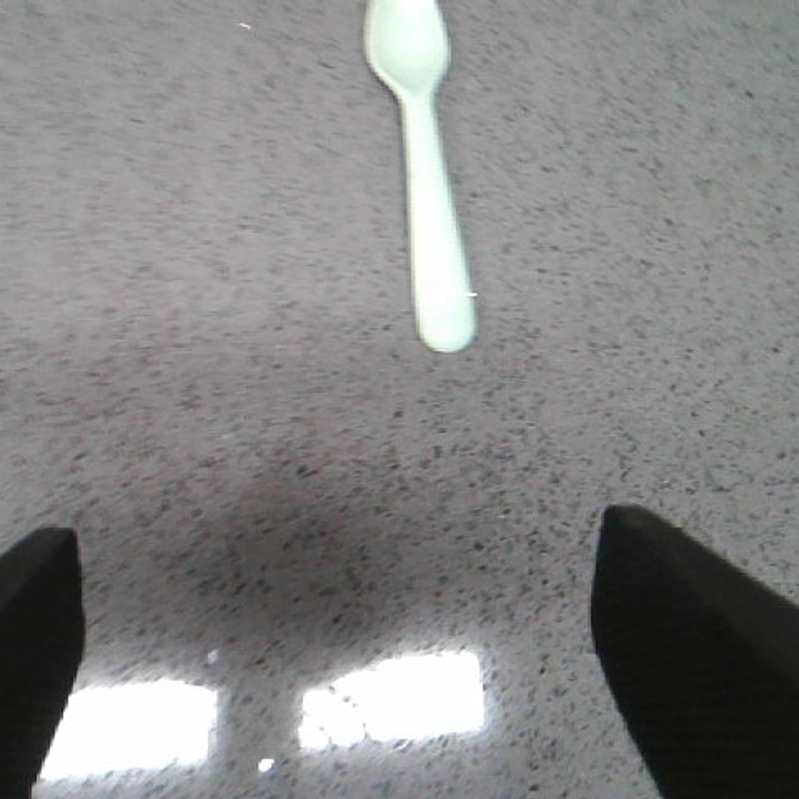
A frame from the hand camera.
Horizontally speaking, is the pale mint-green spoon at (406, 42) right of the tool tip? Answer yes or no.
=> Yes.
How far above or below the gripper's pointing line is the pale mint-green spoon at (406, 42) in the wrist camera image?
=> Up: 0.070 metres.
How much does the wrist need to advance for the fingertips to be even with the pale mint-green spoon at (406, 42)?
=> 0.253 metres.
